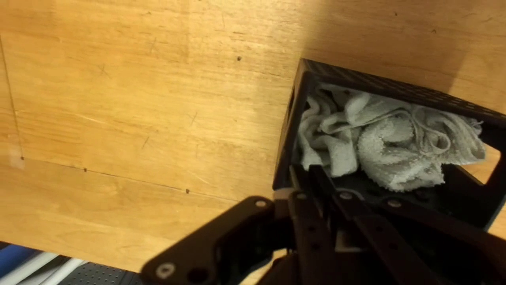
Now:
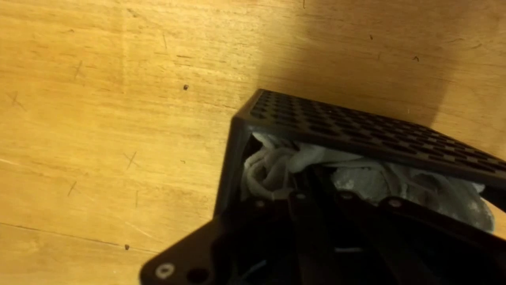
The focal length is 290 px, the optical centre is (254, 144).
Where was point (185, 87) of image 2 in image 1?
[238, 58]
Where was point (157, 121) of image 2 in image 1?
[214, 87]
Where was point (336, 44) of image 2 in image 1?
[366, 20]
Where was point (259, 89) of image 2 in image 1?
[302, 58]
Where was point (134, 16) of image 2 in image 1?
out of view
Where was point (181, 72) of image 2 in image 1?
[235, 46]
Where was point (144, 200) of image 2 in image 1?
[202, 152]
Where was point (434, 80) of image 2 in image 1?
[449, 50]
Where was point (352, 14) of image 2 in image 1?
out of view
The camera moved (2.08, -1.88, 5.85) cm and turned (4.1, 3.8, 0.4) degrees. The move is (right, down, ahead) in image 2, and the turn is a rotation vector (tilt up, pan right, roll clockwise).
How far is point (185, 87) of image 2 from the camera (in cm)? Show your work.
In image 1: (238, 58)
Lens distortion: small
Corrected for the turn = (238, 58) rotated by (-4.1, -3.8, -0.4) degrees = (219, 80)
Shift in x = 219 - 185 = 34 px
Pixels from centre = 219 - 254 = -35 px
Depth = (focal length * move right - pixels from centre * move ahead) / shift = (290 * 2.08 - (-35) * 5.85) / 34 = (603.2 - (-204.75)) / 34 = 807.95 / 34 = 23.8 cm
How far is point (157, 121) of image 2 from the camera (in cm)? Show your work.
In image 1: (214, 87)
Lens distortion: small
Corrected for the turn = (214, 87) rotated by (-4.1, -3.8, -0.4) degrees = (194, 108)
Shift in x = 194 - 157 = 37 px
Pixels from centre = 194 - 254 = -60 px
Depth = (focal length * move right - pixels from centre * move ahead) / shift = (290 * 2.08 - (-60) * 5.85) / 37 = (603.2 - (-351)) / 37 = 954.2 / 37 = 25.8 cm
